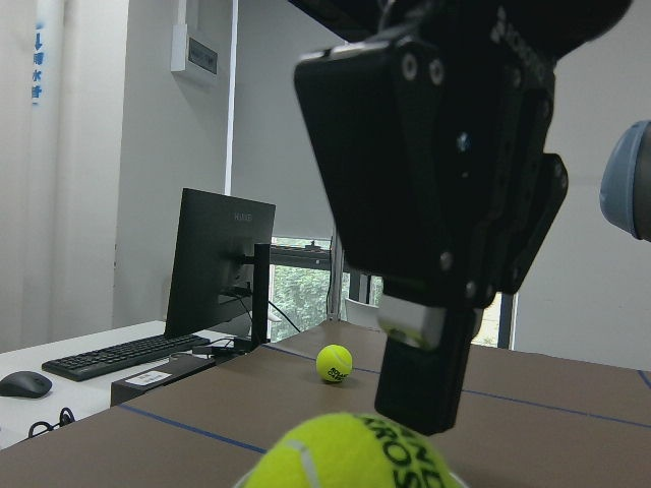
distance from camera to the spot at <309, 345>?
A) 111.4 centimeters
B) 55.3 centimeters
A
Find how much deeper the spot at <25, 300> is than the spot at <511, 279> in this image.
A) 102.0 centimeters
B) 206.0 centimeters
B
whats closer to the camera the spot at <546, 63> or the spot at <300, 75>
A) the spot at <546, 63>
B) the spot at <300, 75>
B
